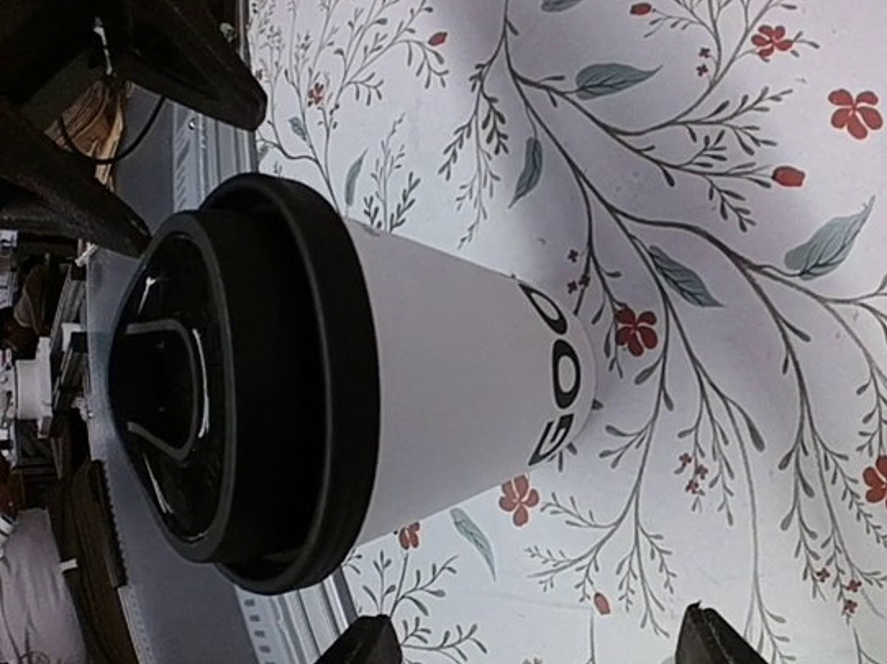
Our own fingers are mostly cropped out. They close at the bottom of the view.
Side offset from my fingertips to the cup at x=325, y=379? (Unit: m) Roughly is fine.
The left/right displacement of the cup at x=325, y=379 relative to the tool tip is 0.03 m left.
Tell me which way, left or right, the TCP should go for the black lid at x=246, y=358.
In this image, the black lid at x=246, y=358 sits on the gripper's left.
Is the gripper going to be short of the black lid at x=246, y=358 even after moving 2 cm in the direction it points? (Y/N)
N
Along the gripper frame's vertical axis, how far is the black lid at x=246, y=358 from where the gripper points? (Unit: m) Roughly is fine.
In the tool frame, the vertical correction needed to align with the black lid at x=246, y=358 is 0.05 m up.
